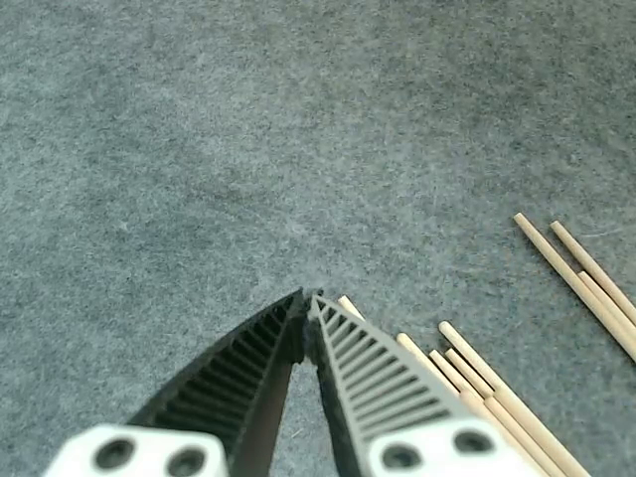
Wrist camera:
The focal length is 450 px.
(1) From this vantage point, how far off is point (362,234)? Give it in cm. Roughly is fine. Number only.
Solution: 22
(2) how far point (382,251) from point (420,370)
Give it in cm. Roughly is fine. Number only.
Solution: 13
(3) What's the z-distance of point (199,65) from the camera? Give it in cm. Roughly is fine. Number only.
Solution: 26
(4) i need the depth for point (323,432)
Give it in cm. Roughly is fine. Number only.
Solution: 19
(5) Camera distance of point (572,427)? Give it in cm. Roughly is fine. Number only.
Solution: 19
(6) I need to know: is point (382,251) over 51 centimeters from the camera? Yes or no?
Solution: no
